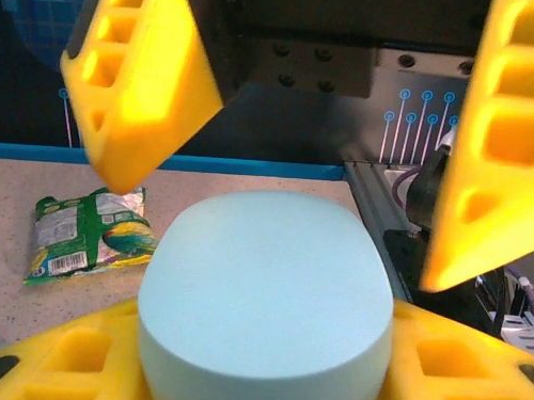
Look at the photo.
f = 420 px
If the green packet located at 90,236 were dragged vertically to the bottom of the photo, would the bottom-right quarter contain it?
no
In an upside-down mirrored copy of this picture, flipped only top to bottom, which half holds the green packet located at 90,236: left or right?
left
